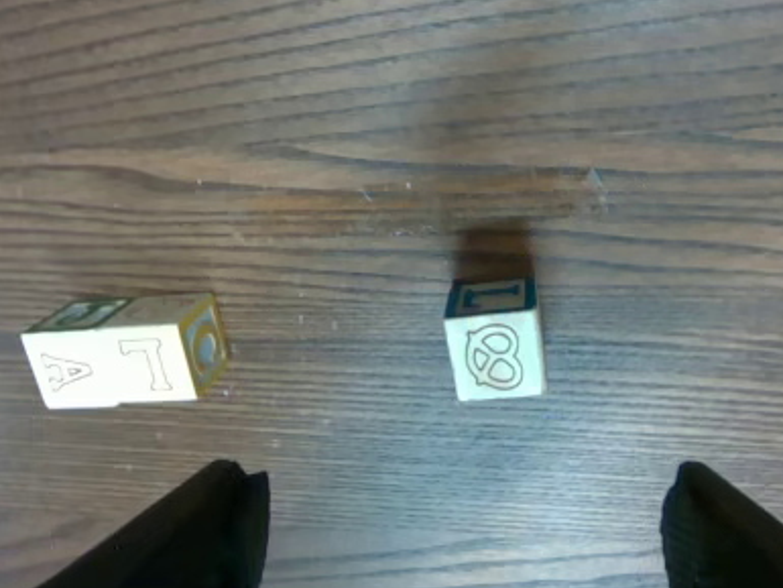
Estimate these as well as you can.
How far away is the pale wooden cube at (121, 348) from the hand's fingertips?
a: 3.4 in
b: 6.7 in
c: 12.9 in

b

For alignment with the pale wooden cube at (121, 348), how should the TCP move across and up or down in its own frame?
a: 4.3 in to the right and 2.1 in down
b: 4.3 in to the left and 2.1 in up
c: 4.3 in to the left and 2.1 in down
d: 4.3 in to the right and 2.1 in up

c

